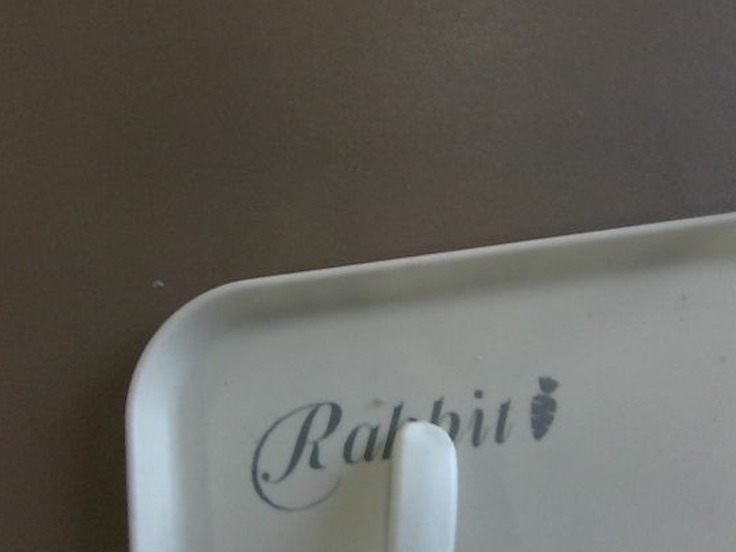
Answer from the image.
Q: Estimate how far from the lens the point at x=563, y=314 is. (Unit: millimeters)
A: 180
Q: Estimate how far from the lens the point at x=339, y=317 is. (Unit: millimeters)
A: 183
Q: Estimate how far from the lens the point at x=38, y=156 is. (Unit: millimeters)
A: 203
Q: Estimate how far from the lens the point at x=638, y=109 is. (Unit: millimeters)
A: 194
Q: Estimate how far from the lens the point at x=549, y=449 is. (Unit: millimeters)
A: 172
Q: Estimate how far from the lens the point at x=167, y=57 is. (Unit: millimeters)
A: 208
